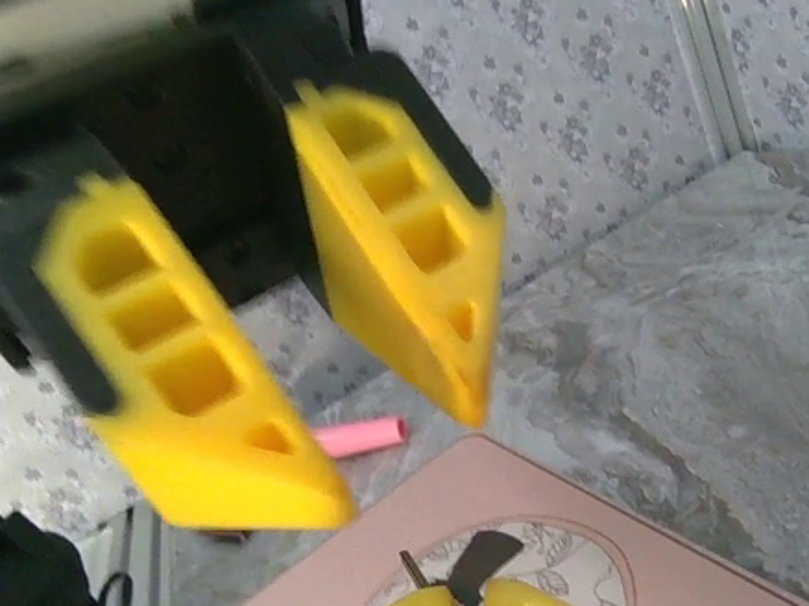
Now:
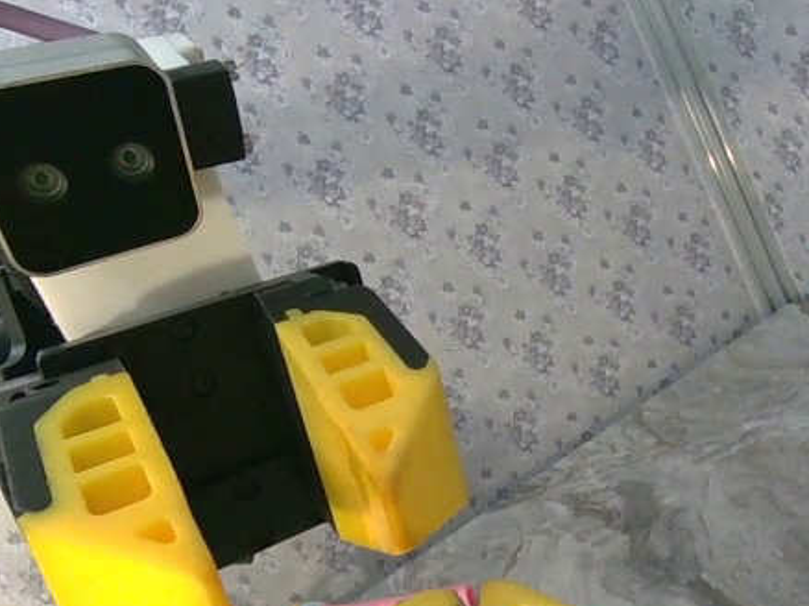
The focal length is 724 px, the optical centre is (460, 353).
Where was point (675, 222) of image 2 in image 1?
[636, 57]
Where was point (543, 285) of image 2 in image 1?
[493, 118]
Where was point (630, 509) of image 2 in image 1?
[563, 347]
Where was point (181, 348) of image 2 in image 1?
moved
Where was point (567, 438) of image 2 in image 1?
[510, 280]
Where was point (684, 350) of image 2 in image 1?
[634, 195]
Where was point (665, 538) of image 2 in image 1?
[594, 375]
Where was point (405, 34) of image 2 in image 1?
out of view
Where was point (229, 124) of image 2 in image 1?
moved
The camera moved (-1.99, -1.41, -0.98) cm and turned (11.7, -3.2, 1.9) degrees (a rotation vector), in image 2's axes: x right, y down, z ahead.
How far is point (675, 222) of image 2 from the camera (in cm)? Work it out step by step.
In image 1: (636, 57)
Lens distortion: small
Corrected for the turn = (636, 57) rotated by (-11.7, 3.2, -1.9) degrees = (660, 209)
Disparity in x = 660 − 675 = -15 px
Pixels from centre = 660 − 460 = 200 px
Depth = (focal length × move right − pixels from centre × move ahead) / disparity = (724 × (-1.99) − 200 × (-0.98)) / (-15) = (-1440.76 − (-196)) / (-15) = -1244.76 / (-15) = 83.0 cm
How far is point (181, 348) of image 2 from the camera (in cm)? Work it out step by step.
In image 1: it moved, so can't triangulate
Depth by eye ≈ 17.5 cm
